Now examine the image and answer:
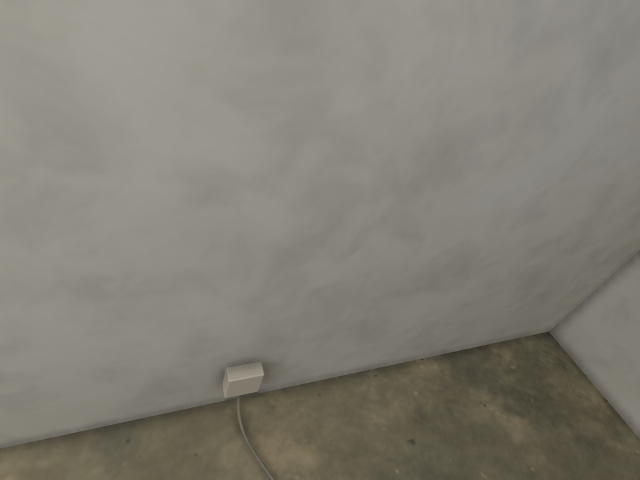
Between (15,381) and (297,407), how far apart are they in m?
0.679

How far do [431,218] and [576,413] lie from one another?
1.109 meters

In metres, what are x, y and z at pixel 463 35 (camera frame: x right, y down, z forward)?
(0.199, -0.284, 0.540)

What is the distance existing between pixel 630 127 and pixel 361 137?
641 mm

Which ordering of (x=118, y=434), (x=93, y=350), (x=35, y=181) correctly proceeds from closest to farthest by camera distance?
1. (x=35, y=181)
2. (x=93, y=350)
3. (x=118, y=434)

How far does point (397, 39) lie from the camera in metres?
0.511

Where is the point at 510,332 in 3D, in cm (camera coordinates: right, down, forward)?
(73.9, 35.9, 150.6)

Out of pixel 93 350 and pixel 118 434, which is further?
pixel 118 434

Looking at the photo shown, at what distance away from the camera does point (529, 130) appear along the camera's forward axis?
72.4cm

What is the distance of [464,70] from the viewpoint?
581mm

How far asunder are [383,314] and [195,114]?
28.97 inches

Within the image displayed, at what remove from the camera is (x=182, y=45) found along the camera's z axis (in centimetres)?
43.1

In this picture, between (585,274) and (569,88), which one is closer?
(569,88)

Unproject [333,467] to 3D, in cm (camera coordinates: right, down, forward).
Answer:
(3.6, 60.4, 103.1)

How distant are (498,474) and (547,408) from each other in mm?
369

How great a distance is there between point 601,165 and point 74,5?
3.362 feet

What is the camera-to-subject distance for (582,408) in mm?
1408

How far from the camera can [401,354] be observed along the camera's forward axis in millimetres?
1286

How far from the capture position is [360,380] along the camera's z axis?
1245mm

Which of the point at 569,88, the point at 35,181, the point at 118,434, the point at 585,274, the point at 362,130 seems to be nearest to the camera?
the point at 35,181

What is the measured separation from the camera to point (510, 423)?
4.198ft

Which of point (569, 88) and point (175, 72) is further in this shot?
point (569, 88)

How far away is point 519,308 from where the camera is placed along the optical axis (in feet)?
4.451
